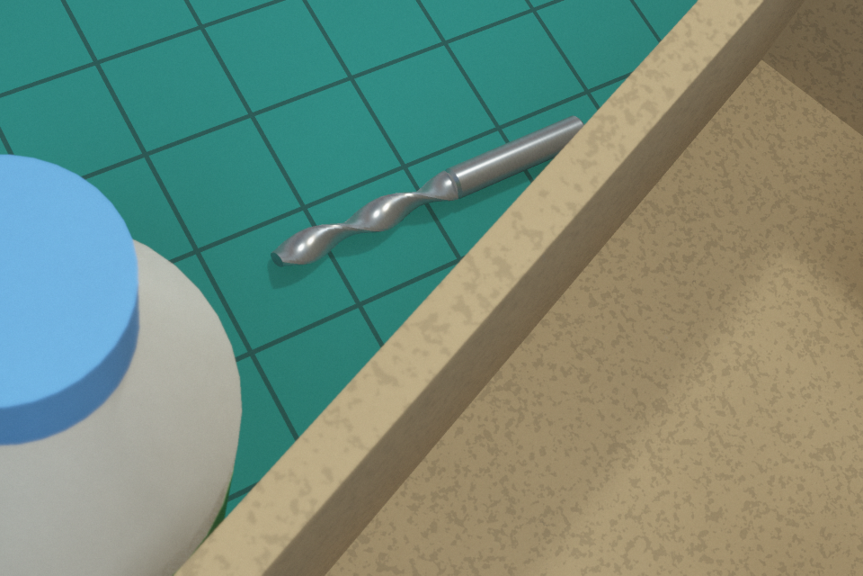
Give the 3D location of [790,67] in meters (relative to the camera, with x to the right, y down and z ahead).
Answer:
(0.094, -0.058, 0.343)

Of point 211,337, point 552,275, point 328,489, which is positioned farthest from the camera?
point 552,275

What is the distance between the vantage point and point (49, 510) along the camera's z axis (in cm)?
15.7

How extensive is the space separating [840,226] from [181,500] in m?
0.214

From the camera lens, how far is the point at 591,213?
20.4cm

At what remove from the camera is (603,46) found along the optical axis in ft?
1.125

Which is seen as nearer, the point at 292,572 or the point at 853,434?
the point at 292,572

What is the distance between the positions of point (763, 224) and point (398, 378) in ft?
0.610

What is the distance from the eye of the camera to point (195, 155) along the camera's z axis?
0.307 m

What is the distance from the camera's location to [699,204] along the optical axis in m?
0.325

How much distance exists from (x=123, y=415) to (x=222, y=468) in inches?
0.95

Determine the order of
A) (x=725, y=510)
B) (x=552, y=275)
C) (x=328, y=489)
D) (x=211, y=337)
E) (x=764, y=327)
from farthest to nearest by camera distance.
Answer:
(x=764, y=327) → (x=725, y=510) → (x=552, y=275) → (x=211, y=337) → (x=328, y=489)

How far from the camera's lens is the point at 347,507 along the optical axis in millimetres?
192

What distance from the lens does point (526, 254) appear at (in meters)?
0.175

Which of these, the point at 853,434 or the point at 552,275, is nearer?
the point at 552,275

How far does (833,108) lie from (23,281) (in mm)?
256

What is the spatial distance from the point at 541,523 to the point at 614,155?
12.1cm

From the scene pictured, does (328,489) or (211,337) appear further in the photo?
(211,337)

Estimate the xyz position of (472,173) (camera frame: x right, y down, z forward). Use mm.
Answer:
(10, -27, 310)

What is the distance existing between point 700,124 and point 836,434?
0.079 m

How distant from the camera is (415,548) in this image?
0.275 metres

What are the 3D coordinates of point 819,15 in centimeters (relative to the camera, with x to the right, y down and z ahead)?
(9.7, -6.8, 32.5)

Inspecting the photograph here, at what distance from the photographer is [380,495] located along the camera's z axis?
242 mm
